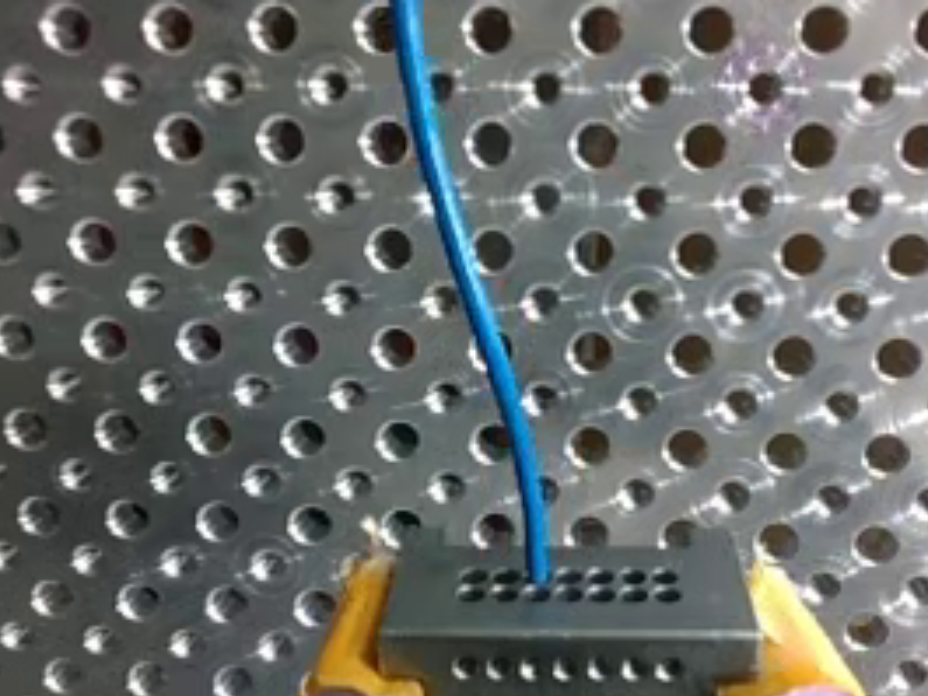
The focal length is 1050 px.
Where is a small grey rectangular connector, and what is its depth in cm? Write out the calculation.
Position in the image: (628, 638)
Edges: (386, 620), (754, 620)
Apparent span = 754 − 386 = 368 px
Real span ≈ 4.0 cm
Depth = focal length × real span / apparent span = 1050 × 4.0 / 368 = 11.4 cm
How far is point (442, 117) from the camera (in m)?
0.199
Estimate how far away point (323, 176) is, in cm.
20.5
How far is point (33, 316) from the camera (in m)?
0.218
